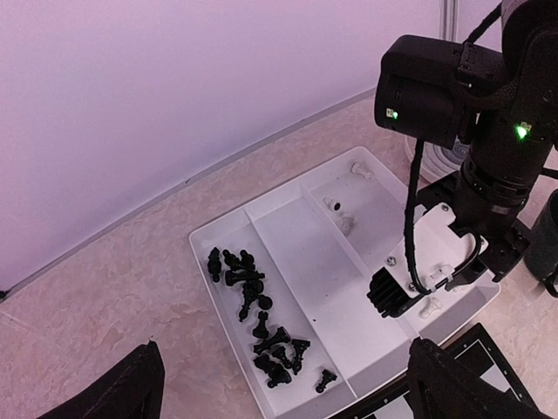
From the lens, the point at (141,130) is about 43.1 cm away.
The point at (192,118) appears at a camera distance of 46.1 cm.
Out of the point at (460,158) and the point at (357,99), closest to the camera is the point at (460,158).
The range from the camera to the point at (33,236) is 43.6 cm.
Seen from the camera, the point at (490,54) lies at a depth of 14.8 cm.
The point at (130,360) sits 7.7 cm from the camera.
